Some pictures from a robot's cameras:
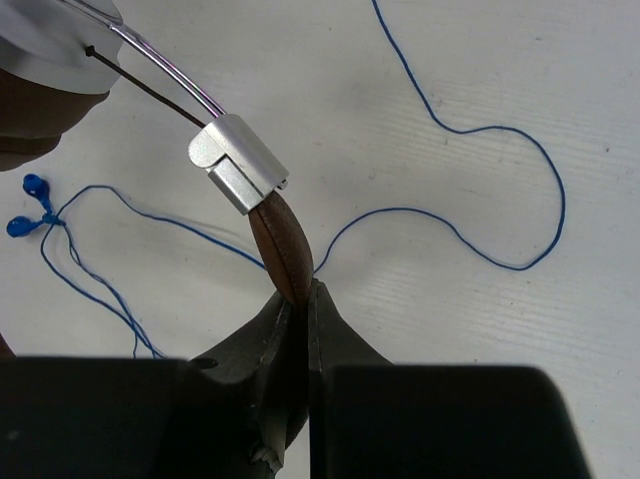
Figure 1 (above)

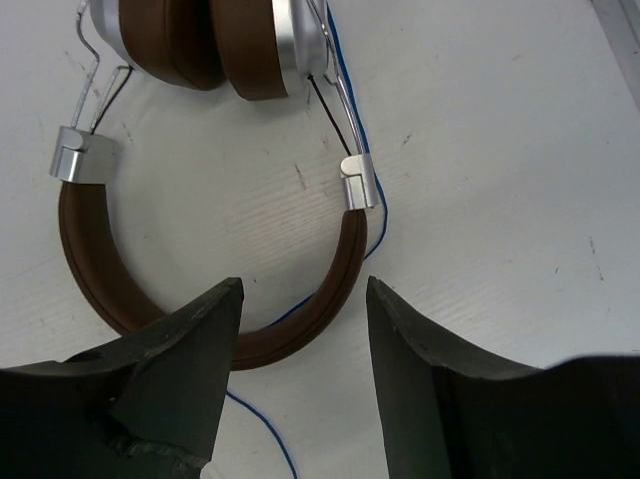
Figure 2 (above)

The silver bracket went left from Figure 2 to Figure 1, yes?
yes
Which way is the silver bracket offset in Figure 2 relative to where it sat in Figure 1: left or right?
right
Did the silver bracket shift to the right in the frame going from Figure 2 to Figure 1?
no
